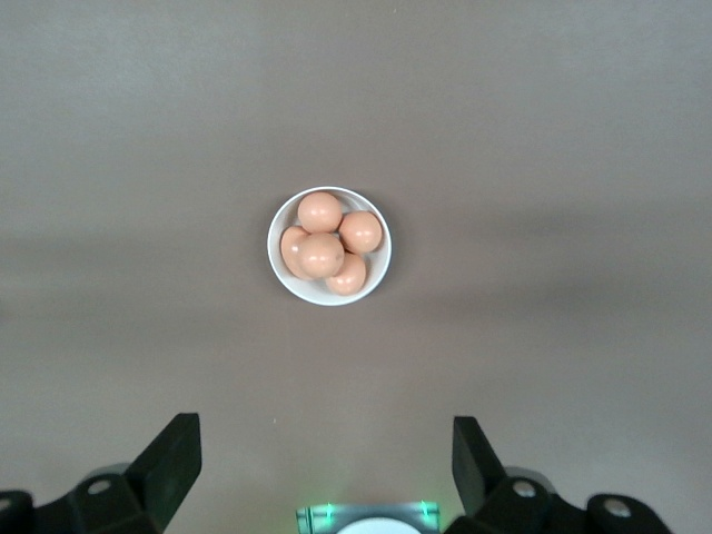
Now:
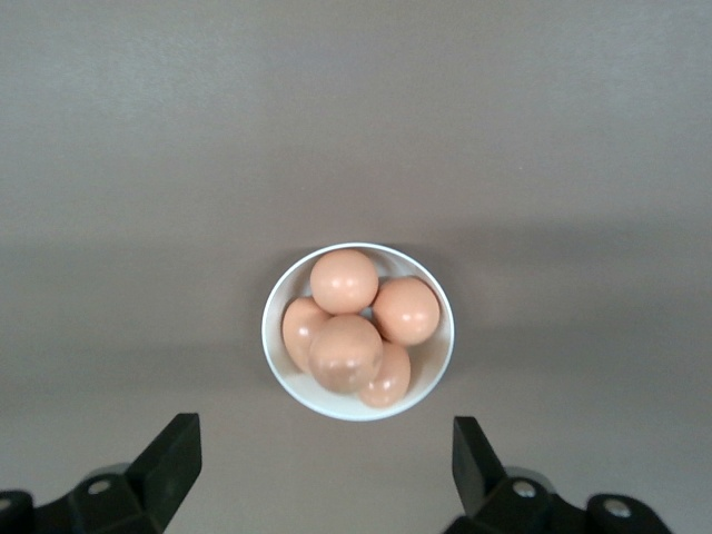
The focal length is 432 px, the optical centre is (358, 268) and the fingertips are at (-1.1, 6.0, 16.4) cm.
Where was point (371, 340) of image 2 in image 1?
[335, 245]
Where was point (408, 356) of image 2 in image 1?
[364, 264]
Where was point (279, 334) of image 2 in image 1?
[279, 250]
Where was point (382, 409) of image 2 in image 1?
[346, 296]
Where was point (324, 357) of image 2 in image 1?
[305, 256]
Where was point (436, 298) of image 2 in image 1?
[380, 224]
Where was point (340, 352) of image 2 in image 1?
[315, 251]
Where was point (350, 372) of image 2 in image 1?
[322, 263]
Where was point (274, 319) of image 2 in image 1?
[275, 240]
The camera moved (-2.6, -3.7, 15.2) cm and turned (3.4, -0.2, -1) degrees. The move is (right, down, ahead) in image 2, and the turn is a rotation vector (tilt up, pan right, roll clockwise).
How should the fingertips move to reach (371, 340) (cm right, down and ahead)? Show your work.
Same point in image 1: (335, 245)
Lens distortion: small
With the camera's turn undone = (335, 245) rotated by (-3.4, 0.2, 1) degrees = (337, 270)
Disparity in y = 270 − 340 = -70 px
Pixels from centre = 270 − 268 = 2 px
Depth = (focal length × move down − pixels from centre × move ahead) ÷ disparity = (432 × (-3.7) − 2 × 15.2) ÷ (-70) = (-1598.4 − 30.4) ÷ (-70) = -1628.8 ÷ (-70) = 23.3 cm
Right of the camera = (x − centre x) × depth ÷ focal length = (371 − 358) × 23.3 ÷ 432 = 0.7 cm
Down from the camera = (y − centre y) × depth ÷ focal length = (340 − 268) × 23.3 ÷ 432 = 3.9 cm
Offset = (right, down, depth) − fingertips = (0.7, 3.9, 23.3) − (-1.1, 6.0, 16.4) = (1.8, -2.1, 6.9) cm
If I closed now, would that point be between the fingertips? no
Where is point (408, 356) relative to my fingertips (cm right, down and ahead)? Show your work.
Same point in image 1: (364, 264)
Lens distortion: small
With the camera's turn undone = (364, 264) rotated by (-3.4, 0.2, 1) degrees = (365, 290)
Disparity in y = 290 − 356 = -66 px
Pixels from centre = 290 − 268 = 22 px
Depth = (focal length × move down − pixels from centre × move ahead) ÷ disparity = (432 × (-3.7) − 22 × 15.2) ÷ (-66) = (-1598.4 − 334.4) ÷ (-66) = -1932.8 ÷ (-66) = 29.3 cm
Right of the camera = (x − centre x) × depth ÷ focal length = (408 − 358) × 29.3 ÷ 432 = 3.4 cm
Down from the camera = (y − centre y) × depth ÷ focal length = (356 − 268) × 29.3 ÷ 432 = 6.0 cm
Offset = (right, down, depth) − fingertips = (3.4, 6.0, 29.3) − (-1.1, 6.0, 16.4) = (4.5, 0.0, 12.9) cm
If I closed now, would that point be between the fingertips? no
